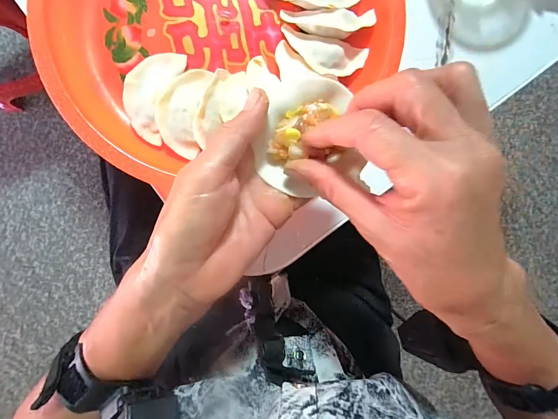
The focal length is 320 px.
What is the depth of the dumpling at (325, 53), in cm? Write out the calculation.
Endpoints: (280, 30), (368, 56)
Actual size ~ 7.9 cm
Apparent size = sqrt((368 - 280)**2 + (56 - 30)**2) = 92 px
Distance = focal length * actual size / apparent size = 320 * 7.9 / 92 = 27.5 cm
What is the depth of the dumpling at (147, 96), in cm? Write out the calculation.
Endpoints: (172, 52), (145, 140)
Actual size ~ 7.7 cm
Apparent size = sqrt((172 - 145)**2 + (140 - 52)**2) = 92 px
Distance = focal length * actual size / apparent size = 320 * 7.7 / 92 = 26.8 cm
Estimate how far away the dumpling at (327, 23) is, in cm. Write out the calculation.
Endpoints: (281, 19), (375, 17)
Actual size ~ 8.2 cm
Apparent size = sqrt((375 - 281)**2 + (19 - 17)**2) = 94 px
Distance = focal length * actual size / apparent size = 320 * 8.2 / 94 = 27.9 cm
